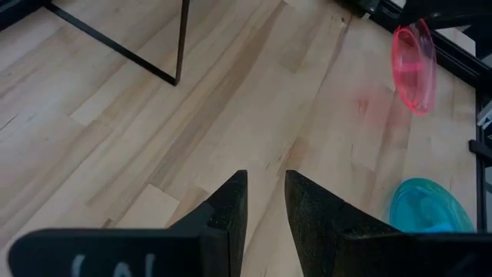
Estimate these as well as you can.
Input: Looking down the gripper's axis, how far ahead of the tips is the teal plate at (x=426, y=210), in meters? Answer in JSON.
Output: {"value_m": 0.230}
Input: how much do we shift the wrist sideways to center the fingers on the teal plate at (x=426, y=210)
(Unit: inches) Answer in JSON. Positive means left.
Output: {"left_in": -10.6}
